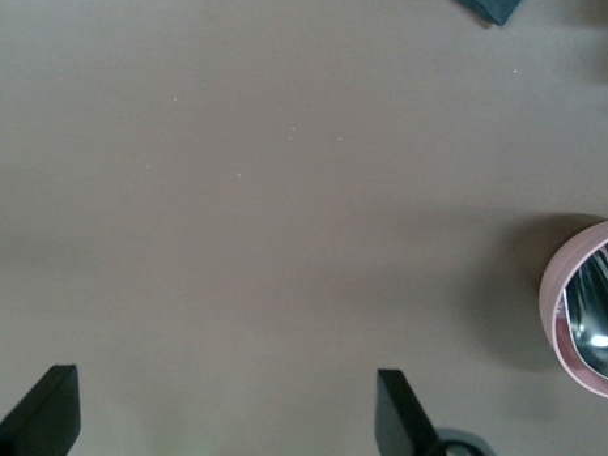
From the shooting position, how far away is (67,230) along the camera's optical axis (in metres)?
0.569

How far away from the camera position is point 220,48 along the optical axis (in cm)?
51.6

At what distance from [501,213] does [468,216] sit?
37 mm

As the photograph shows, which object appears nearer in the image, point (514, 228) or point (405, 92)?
point (405, 92)

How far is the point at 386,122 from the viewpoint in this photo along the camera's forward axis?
1.797 ft

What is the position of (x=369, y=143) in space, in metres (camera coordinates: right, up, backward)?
(0.070, 0.093, -0.554)

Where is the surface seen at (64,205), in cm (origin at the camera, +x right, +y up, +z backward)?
(-27.5, 2.5, -55.9)

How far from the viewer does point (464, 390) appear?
25.75 inches

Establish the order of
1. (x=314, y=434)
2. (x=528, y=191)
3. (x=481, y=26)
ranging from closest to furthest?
(x=481, y=26) → (x=528, y=191) → (x=314, y=434)

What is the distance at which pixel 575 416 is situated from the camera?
0.671m

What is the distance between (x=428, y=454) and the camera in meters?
0.113

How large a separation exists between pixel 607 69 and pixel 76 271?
628mm

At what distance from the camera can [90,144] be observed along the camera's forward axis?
539 mm

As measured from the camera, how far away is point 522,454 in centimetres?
68.5

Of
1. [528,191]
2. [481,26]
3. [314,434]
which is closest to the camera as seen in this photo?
[481,26]

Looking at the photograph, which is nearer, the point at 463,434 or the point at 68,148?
the point at 68,148

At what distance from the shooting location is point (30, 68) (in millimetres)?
511

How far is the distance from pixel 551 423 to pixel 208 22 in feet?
2.086

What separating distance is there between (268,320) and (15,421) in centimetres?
50.3

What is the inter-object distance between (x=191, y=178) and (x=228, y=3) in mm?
190

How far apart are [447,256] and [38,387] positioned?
20.61 inches

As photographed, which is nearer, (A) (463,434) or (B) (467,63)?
(B) (467,63)

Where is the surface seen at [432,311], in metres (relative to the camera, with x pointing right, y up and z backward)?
(0.150, -0.098, -0.619)
